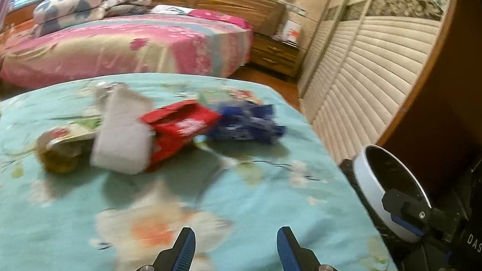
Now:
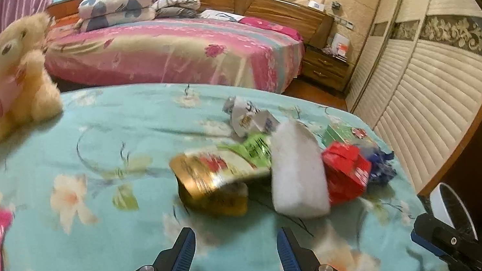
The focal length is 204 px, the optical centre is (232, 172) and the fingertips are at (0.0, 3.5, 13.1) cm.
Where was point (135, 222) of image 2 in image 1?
[18, 184]
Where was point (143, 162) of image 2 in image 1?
[35, 144]
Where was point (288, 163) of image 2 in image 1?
[103, 123]
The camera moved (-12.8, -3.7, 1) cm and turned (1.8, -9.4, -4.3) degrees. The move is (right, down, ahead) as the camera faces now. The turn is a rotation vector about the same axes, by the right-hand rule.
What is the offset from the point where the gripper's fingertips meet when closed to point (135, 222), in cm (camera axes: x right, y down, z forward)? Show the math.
Same point in image 1: (18, 184)
Lens distortion: too large to triangulate
Depth by eye ≈ 14.5 cm
Right of the camera ≈ -7.7 cm
Down from the camera ≈ 4.0 cm
Offset = (right, down, depth) - fingertips = (-7.7, 4.0, 14.5) - (0.0, 3.5, 13.1) = (-7.7, 0.5, 1.4) cm
Would closing now pinch that exact spot? no
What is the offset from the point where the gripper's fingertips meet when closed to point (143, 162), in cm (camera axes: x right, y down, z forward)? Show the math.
Same point in image 1: (35, 144)
Lens distortion: too large to triangulate
Depth by eye ≈ 19.2 cm
Right of the camera ≈ -9.0 cm
Down from the camera ≈ -1.0 cm
Offset = (right, down, depth) - fingertips = (-9.0, -1.0, 19.2) - (0.0, 3.5, 13.1) = (-9.0, -4.5, 6.1) cm
Would closing now pinch that exact spot? no
